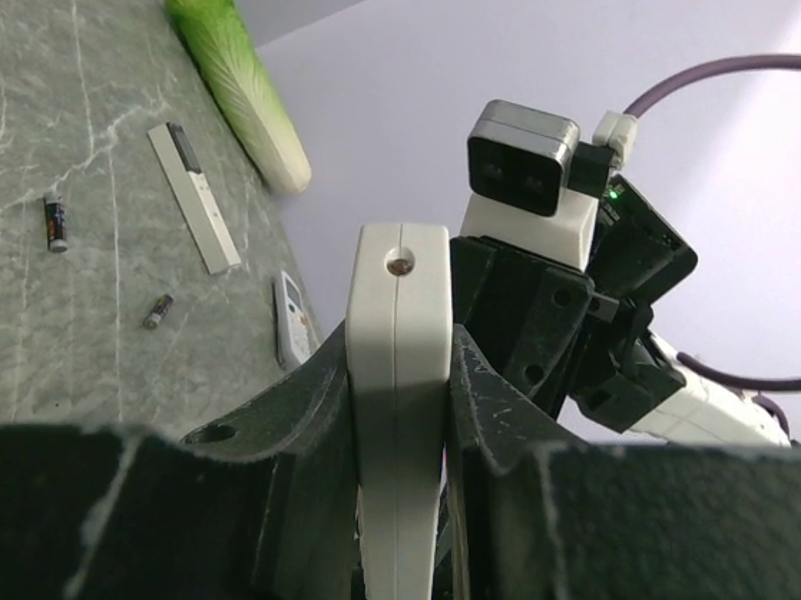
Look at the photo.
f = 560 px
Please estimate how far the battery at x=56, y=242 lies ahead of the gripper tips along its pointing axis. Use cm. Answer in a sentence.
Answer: To be level with the battery at x=56, y=242, the gripper must still advance 15.3 cm.
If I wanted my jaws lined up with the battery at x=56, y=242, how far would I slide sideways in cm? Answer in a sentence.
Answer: The left-right offset of the battery at x=56, y=242 with respect to the end effector is 23.6 cm to the left.
